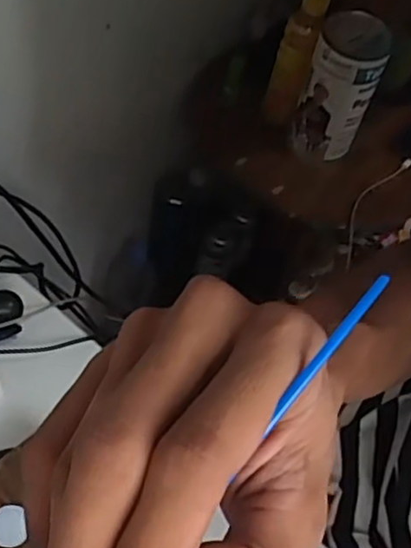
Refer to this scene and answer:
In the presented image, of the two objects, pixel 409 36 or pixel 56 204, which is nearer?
pixel 409 36

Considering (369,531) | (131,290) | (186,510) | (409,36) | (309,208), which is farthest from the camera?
(131,290)

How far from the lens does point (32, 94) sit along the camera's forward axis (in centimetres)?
98.0

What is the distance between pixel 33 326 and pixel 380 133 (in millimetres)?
654

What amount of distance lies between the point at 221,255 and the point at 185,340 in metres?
1.04

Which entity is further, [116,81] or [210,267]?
[210,267]

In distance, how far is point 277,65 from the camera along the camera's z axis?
3.163ft

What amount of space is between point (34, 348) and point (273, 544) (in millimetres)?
398

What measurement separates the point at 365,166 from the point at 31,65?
47.5cm

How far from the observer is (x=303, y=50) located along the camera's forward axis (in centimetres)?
91.9

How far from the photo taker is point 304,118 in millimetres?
940

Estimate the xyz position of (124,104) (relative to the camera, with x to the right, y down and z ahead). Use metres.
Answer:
(-0.121, -0.245, 1.040)

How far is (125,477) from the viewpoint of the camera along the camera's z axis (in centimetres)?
15.4

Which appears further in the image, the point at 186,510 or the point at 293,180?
the point at 293,180

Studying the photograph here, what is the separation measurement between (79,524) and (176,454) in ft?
0.10

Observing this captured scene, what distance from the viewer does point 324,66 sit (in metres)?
0.85

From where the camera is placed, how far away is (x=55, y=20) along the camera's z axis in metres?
0.94

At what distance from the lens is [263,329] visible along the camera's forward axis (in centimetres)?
17.9

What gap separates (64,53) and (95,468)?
90.3 centimetres

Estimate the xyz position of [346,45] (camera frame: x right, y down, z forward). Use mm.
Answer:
(159, -257, 845)

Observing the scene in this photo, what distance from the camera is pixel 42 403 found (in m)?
0.53

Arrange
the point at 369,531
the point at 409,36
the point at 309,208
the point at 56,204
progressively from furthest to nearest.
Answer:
the point at 56,204
the point at 409,36
the point at 309,208
the point at 369,531

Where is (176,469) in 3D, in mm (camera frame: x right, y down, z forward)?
(-6, 44, 151)
